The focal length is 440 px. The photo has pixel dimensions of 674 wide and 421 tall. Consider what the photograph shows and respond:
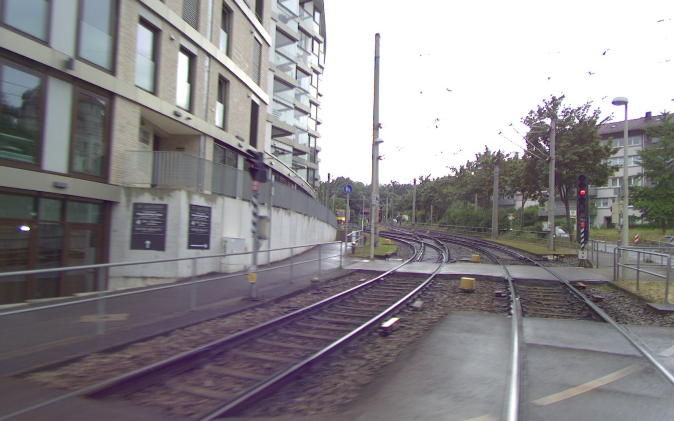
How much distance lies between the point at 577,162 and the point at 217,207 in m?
24.5

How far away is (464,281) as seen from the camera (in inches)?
450

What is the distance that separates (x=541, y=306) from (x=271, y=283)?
623 cm

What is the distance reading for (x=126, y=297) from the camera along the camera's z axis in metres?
8.87

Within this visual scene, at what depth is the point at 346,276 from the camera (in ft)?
44.1

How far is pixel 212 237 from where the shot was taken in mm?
13355

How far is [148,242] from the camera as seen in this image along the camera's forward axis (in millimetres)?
11894

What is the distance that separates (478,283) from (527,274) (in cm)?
210

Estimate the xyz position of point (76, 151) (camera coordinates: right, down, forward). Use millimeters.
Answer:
(-7256, -1593, 12047)

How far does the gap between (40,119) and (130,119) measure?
8.62 ft

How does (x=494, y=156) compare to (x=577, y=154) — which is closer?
(x=577, y=154)

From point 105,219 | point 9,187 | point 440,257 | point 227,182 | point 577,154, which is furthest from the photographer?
point 577,154

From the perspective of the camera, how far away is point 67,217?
35.2ft

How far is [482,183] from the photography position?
170 ft

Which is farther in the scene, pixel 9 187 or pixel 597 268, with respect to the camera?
pixel 597 268

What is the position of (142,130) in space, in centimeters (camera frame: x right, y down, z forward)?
(-628, -247, 1405)

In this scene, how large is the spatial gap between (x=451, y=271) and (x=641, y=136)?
68499 mm

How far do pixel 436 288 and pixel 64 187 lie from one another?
9764mm

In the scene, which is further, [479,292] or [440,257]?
[440,257]

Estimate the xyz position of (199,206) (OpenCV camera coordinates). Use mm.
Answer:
(-4044, -99, 12805)

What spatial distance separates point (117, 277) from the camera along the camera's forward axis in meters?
11.9

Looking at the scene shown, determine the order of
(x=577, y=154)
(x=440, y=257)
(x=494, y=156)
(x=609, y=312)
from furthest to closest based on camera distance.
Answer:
(x=494, y=156) > (x=577, y=154) > (x=440, y=257) > (x=609, y=312)

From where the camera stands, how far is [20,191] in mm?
9790
